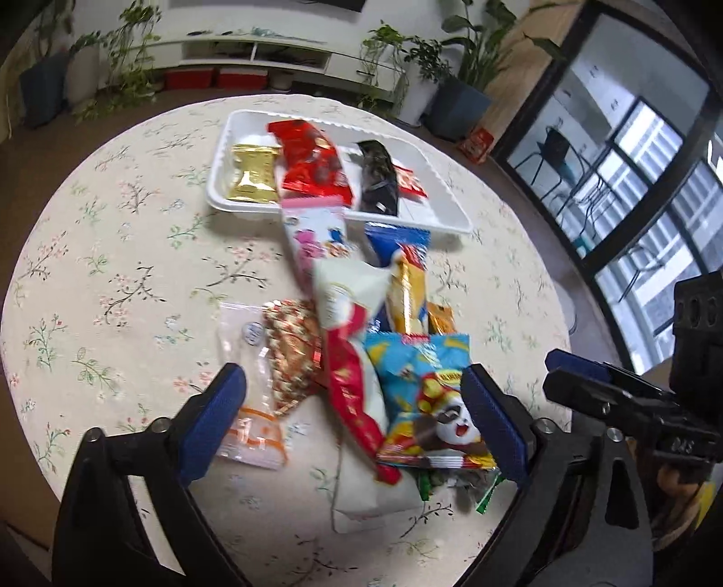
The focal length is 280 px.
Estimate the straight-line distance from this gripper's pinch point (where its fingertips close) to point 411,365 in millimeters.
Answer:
40

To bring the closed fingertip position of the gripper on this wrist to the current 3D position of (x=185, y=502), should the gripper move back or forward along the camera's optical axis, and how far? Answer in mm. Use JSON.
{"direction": "back", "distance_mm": 91}

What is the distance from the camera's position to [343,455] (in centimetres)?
14.3

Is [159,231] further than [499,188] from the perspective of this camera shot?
No

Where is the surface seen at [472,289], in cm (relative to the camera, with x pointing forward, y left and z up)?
(26.7, -12.2, 0.1)

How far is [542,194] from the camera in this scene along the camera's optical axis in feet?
6.847

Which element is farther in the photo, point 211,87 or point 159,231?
point 211,87

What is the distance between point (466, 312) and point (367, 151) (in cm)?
20.9

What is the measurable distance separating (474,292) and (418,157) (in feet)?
0.699

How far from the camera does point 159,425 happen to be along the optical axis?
2.41 inches

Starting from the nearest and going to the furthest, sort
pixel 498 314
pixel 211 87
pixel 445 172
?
pixel 498 314
pixel 445 172
pixel 211 87

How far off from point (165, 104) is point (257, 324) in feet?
5.752

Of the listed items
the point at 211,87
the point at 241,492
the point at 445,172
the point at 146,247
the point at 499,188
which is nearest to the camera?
the point at 241,492

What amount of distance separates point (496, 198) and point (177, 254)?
489 millimetres

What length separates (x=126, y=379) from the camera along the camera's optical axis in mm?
120

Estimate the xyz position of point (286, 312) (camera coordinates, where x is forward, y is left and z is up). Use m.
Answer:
(0.156, 0.038, -0.013)

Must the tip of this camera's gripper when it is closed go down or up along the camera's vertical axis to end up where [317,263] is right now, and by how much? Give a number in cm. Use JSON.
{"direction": "up", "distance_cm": 5.0}

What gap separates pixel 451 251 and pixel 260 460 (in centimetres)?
26.4

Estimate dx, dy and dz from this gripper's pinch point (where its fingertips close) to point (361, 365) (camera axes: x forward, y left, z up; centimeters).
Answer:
(0.7, -0.4, -0.3)

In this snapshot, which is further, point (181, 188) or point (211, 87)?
point (211, 87)

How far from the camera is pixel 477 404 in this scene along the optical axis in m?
0.089

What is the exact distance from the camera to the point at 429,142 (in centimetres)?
179.6

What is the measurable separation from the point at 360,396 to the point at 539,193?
110.48 inches

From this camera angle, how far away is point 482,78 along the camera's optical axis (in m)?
1.475

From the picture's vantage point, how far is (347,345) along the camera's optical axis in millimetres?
135

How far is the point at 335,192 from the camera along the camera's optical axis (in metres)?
0.249

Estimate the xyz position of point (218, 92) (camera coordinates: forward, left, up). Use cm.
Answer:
(129.4, 85.9, 125.3)
